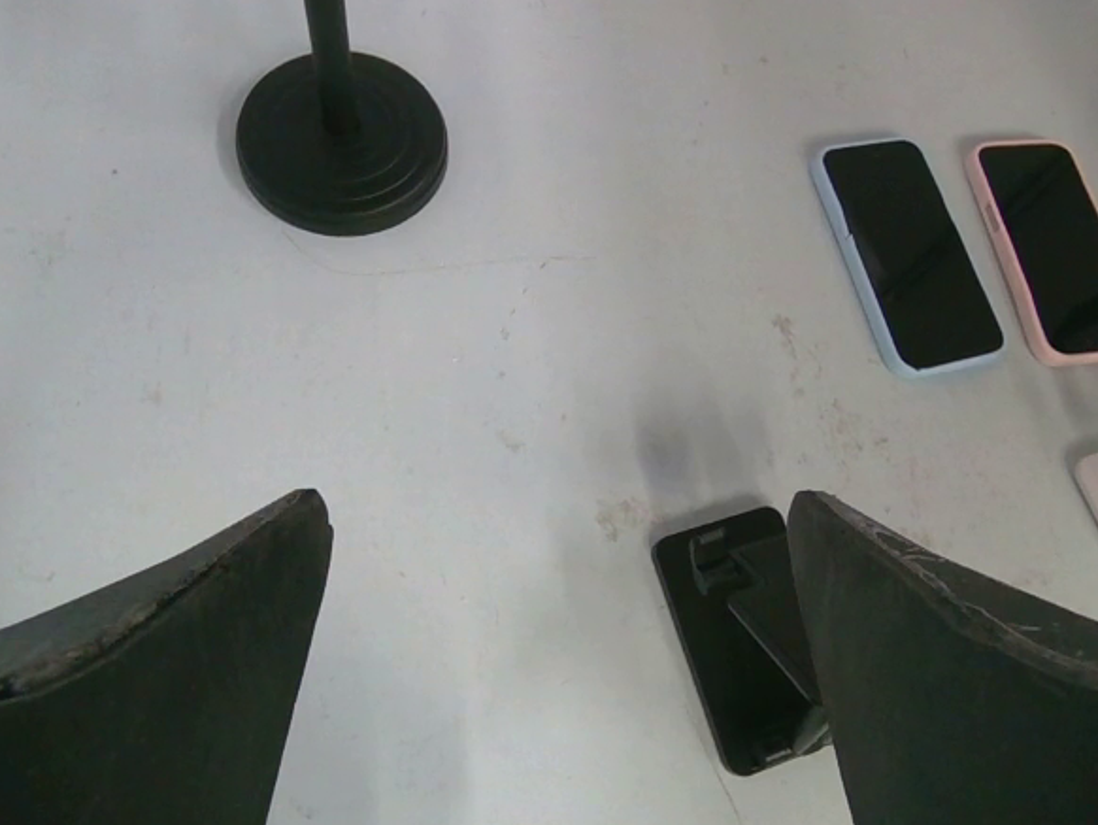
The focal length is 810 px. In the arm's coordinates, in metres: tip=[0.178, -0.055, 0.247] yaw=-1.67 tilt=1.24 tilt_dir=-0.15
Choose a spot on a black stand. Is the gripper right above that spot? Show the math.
Black stand: pixel (338, 127)
Going straight down, the gripper lands at: (483, 630)
Error right in the picture ≈ -0.084 m
Error up in the picture ≈ 0.253 m
Picture right, in the arm's axes = (cos(yaw), sin(yaw)) = (cos(-1.67), sin(-1.67)) = (-0.099, -0.995)
Picture up, in the arm's axes = (-sin(yaw), cos(yaw)) = (0.995, -0.099)
Move = error right × picture right + error up × picture up = -0.084 × (-0.099, -0.995) + 0.253 × (0.995, -0.099) = (0.260, 0.059) m
Target = tip + move = (0.178, -0.055) + (0.260, 0.059) = (0.438, 0.004) m
Length of the move = √(0.260² + 0.059²) = 0.267 m
Lined up (within 0.02 m)? 0.267 ≥ 0.02, so no
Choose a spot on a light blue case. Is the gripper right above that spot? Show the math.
Light blue case: pixel (900, 365)
Going straight down, the gripper lands at: (483, 630)
Error right in the picture ≈ 0.226 m
Error up in the picture ≈ 0.144 m
Picture right, in the arm's axes = (cos(yaw), sin(yaw)) = (cos(-1.67), sin(-1.67)) = (-0.099, -0.995)
Picture up, in the arm's axes = (-sin(yaw), cos(yaw)) = (0.995, -0.099)
Move = error right × picture right + error up × picture up = 0.226 × (-0.099, -0.995) + 0.144 × (0.995, -0.099) = (0.121, -0.239) m
Target = tip + move = (0.178, -0.055) + (0.121, -0.239) = (0.299, -0.294) m
Length of the move = √(0.121² + (-0.239)²) = 0.268 m
Lined up (within 0.02 m)? 0.268 ≥ 0.02, so no
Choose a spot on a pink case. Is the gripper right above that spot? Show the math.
Pink case: pixel (1049, 355)
Going straight down, the gripper lands at: (483, 630)
Error right in the picture ≈ 0.322 m
Error up in the picture ≈ 0.156 m
Picture right, in the arm's axes = (cos(yaw), sin(yaw)) = (cos(-1.67), sin(-1.67)) = (-0.099, -0.995)
Picture up, in the arm's axes = (-sin(yaw), cos(yaw)) = (0.995, -0.099)
Move = error right × picture right + error up × picture up = 0.322 × (-0.099, -0.995) + 0.156 × (0.995, -0.099) = (0.123, -0.336) m
Target = tip + move = (0.178, -0.055) + (0.123, -0.336) = (0.301, -0.391) m
Length of the move = √(0.123² + (-0.336)²) = 0.358 m
Lined up (within 0.02 m)? 0.358 ≥ 0.02, so no
